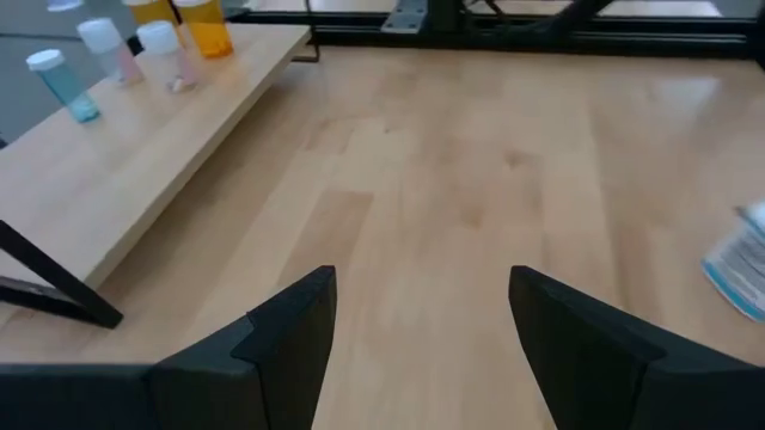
Decreasing the gripper's distance from the white cap near [43, 60] requires a lateral move to the left.
For horizontal centring in the image, the orange bottle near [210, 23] has to move to the right.
